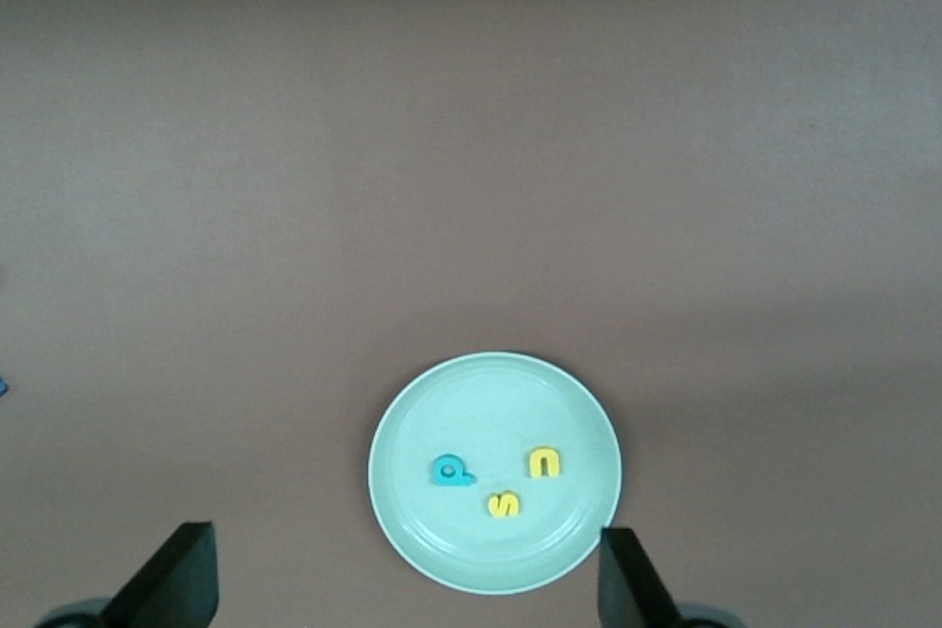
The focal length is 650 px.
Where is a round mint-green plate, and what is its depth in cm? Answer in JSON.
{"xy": [483, 521], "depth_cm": 53.3}
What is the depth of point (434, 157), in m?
0.508
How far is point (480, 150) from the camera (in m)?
0.507
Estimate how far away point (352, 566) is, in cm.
54.5
